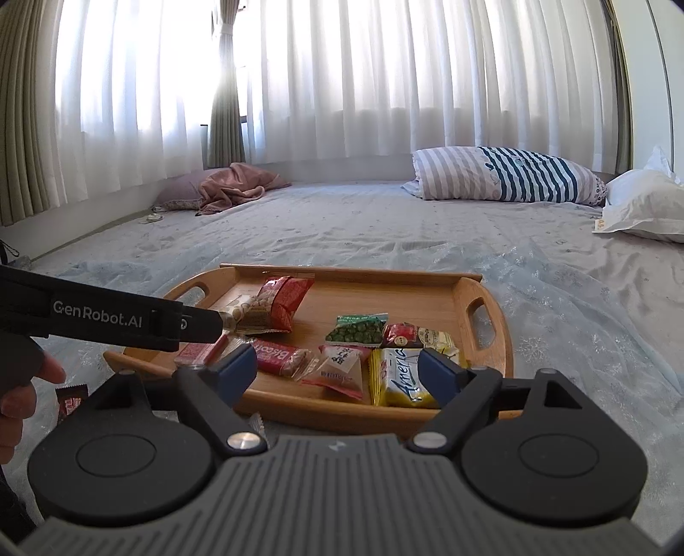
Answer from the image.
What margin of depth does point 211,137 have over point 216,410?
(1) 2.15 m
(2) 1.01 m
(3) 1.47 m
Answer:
3
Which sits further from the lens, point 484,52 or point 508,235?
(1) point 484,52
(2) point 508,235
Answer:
1
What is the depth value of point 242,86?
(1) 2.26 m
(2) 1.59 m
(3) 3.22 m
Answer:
2
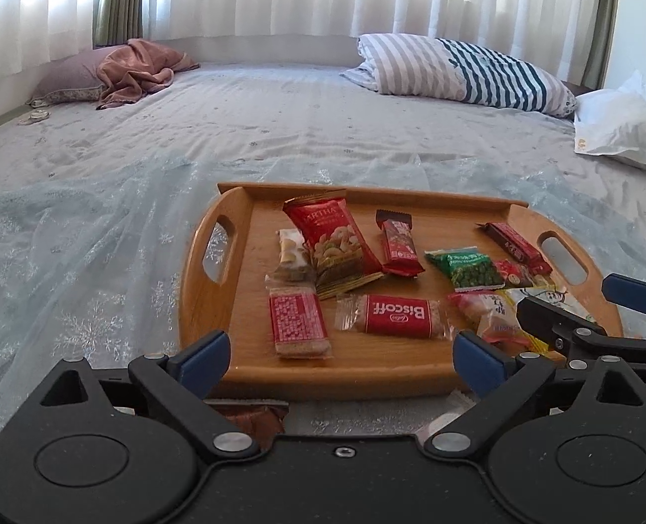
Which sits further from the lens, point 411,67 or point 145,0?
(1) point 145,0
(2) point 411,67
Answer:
1
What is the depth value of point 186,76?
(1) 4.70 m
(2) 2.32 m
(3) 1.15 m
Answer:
3
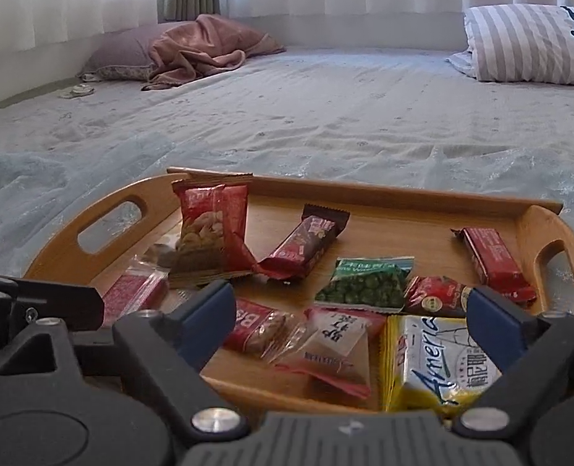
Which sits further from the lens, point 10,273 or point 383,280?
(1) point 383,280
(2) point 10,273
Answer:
2
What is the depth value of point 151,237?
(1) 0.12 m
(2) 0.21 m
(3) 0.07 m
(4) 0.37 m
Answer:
4
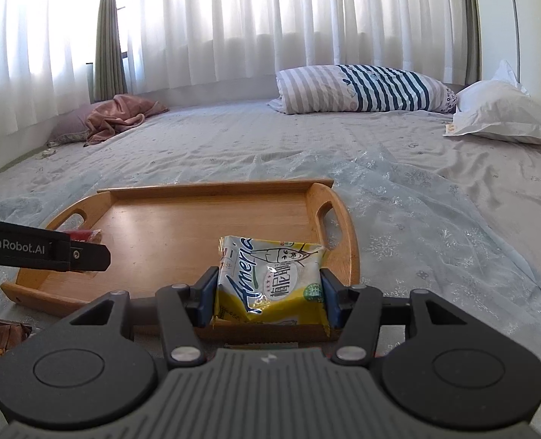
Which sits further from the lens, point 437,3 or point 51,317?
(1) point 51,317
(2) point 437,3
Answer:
2
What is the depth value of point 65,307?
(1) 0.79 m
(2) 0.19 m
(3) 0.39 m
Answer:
2
